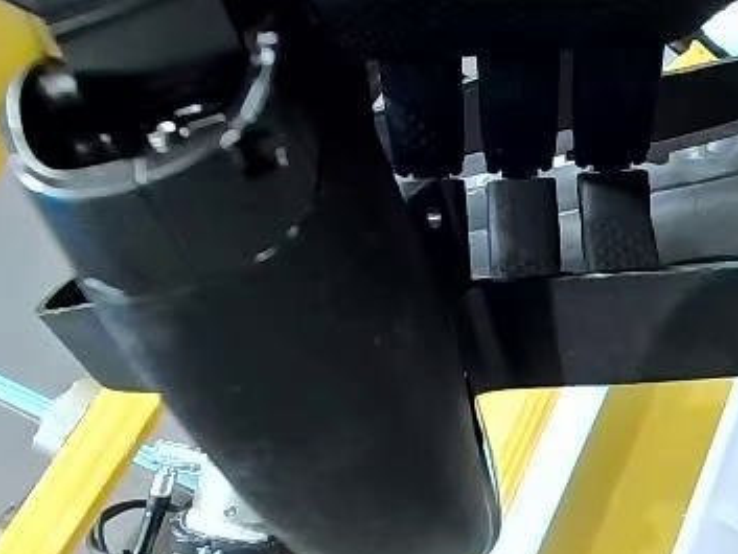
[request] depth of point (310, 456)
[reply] The distance between the lens and point (310, 456) is 0.072 m.
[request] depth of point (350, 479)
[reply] The distance between the lens and point (350, 479) is 0.075 m.
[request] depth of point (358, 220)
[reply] The distance between the lens and point (358, 220) is 0.066 m.
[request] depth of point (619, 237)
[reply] The distance between the lens and point (619, 237) is 0.103 m.
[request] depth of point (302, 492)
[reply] The distance between the lens and point (302, 492) is 0.074 m.
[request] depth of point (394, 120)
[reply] The distance between the lens and point (394, 120) is 0.104 m.
